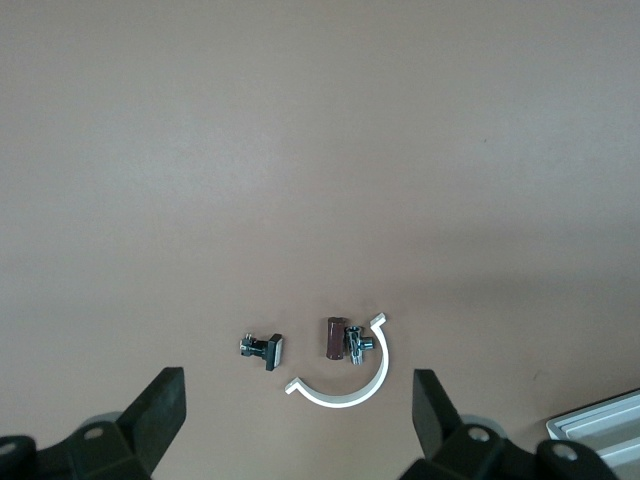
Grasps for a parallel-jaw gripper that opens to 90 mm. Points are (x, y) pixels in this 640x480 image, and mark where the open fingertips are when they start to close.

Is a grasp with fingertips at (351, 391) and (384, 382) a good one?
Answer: No

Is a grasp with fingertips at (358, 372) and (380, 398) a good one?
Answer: Yes

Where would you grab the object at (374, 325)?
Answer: [[356, 375], [379, 399]]

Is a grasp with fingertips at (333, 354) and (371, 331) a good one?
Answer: No

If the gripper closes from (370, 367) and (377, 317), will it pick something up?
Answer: No

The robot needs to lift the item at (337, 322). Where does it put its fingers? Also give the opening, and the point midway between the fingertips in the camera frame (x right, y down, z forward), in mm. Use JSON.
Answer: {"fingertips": [[341, 363], [351, 312]], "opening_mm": 85, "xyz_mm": [37, 149, 615]}

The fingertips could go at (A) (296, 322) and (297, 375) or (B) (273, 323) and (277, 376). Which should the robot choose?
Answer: B

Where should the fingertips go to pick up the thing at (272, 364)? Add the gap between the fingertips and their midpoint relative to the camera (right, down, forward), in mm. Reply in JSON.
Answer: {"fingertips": [[263, 366], [265, 332]], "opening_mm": 58, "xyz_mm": [-94, 168, 620]}

